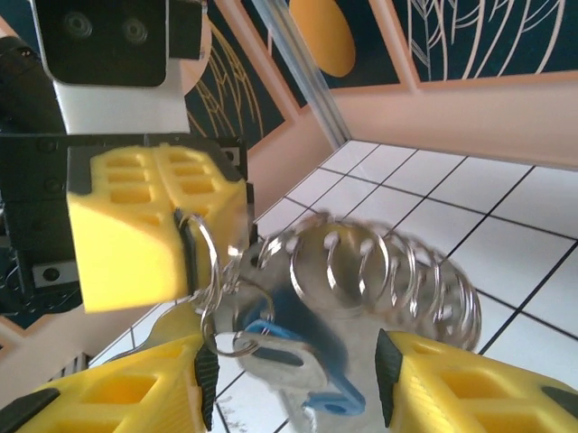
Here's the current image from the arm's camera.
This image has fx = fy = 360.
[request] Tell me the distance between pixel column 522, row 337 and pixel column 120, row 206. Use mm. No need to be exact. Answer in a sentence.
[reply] The distance of pixel column 522, row 337 from pixel column 120, row 206 is about 355 mm.
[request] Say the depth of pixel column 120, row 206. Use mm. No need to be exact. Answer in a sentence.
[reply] Pixel column 120, row 206 has a depth from the camera of 93 mm.
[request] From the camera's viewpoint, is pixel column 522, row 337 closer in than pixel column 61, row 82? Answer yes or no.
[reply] no
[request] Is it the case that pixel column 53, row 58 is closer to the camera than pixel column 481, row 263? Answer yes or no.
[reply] yes
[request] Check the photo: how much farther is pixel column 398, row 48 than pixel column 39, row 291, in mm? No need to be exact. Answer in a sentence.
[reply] Behind pixel column 39, row 291, at a greater camera distance, sits pixel column 398, row 48, by 393 mm.
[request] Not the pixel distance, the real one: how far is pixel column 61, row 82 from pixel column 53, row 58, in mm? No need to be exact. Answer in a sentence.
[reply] distance from pixel column 61, row 82 to pixel column 53, row 58 is roughly 9 mm
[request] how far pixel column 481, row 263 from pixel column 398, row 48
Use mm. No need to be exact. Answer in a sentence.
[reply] A straight line from pixel column 481, row 263 to pixel column 398, row 48 would be 348 mm long.
